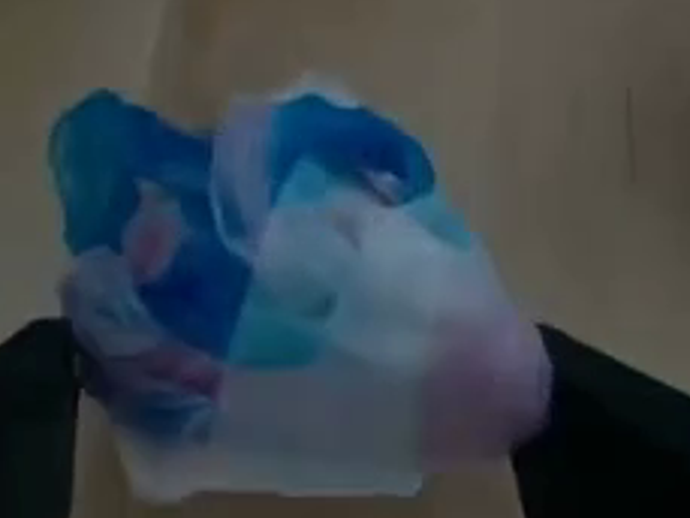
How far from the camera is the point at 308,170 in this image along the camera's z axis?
0.10m

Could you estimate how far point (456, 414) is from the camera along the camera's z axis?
0.10m

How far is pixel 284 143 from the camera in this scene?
10.4 centimetres

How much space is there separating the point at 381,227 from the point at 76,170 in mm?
34

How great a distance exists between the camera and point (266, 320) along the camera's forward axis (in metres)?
0.10

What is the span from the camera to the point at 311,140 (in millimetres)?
105

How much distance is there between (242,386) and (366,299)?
16 millimetres

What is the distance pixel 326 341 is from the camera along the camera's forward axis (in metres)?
0.10

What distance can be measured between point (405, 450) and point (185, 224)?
0.108 feet

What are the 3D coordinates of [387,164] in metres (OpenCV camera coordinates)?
(0.004, -0.010, 0.106)

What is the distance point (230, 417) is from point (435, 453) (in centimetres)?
2.2

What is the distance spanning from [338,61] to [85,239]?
7.0 centimetres

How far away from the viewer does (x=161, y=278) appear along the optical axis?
101 millimetres

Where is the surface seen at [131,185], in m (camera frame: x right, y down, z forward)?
(-0.023, -0.008, 0.104)

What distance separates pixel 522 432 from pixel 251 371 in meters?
0.03

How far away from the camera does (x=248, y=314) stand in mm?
100

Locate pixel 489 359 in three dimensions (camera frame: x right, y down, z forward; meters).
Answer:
(0.014, 0.010, 0.101)

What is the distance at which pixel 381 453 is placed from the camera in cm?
10.6
